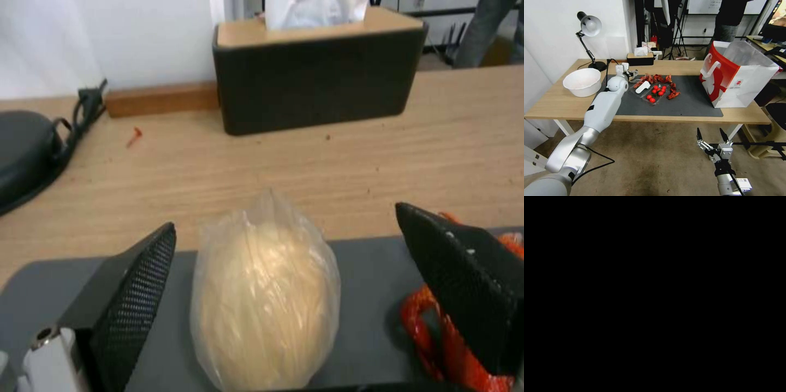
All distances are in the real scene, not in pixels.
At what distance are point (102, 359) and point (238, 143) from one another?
296mm

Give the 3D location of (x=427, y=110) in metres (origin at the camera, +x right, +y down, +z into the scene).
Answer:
(0.237, -0.096, 0.377)

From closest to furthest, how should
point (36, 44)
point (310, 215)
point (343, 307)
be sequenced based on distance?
point (343, 307) < point (310, 215) < point (36, 44)

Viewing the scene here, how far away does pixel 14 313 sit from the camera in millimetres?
217

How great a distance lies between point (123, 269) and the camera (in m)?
0.087

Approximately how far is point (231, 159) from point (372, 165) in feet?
0.553

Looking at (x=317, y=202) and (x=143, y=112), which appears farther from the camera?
(x=143, y=112)

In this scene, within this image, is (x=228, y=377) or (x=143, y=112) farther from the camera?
(x=143, y=112)

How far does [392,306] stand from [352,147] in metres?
0.173

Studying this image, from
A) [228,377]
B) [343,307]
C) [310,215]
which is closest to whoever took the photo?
[228,377]

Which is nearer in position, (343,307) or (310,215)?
(343,307)

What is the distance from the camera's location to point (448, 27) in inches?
89.83

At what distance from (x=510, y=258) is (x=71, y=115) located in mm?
496

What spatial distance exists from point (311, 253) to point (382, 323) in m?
0.075

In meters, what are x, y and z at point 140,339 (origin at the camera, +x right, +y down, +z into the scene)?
(-0.041, 0.035, 0.090)

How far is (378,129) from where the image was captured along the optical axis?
354 millimetres

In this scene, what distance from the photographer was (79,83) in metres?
0.391

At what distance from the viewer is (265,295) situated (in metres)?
0.142

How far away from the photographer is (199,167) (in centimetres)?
32.4

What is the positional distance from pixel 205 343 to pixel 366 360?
0.348 feet

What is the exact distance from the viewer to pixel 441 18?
2.258 meters

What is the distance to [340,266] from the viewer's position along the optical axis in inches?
8.81

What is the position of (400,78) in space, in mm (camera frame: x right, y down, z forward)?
(183, -119, 346)
